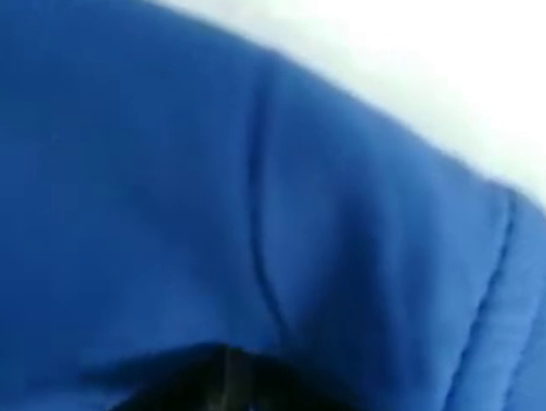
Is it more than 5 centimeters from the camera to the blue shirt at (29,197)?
yes
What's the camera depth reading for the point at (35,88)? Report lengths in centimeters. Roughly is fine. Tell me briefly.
11 centimeters or so.
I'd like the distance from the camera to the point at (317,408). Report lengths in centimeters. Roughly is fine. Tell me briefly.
The depth is 11 centimeters.
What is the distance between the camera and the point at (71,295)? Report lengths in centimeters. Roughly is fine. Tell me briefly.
Its depth is about 12 centimeters.
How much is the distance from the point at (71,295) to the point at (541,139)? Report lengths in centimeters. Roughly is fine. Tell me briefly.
Close to 8 centimeters.
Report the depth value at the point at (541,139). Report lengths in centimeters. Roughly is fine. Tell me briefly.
The point at (541,139) sits about 12 centimeters away.
